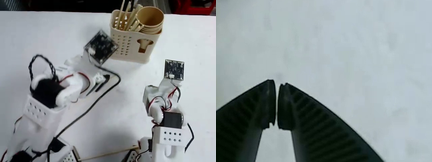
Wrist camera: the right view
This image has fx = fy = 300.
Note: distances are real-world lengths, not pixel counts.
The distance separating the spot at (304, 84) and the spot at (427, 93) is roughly 90 millimeters.
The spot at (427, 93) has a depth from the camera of 231 millimeters.
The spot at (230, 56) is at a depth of 230 millimeters.
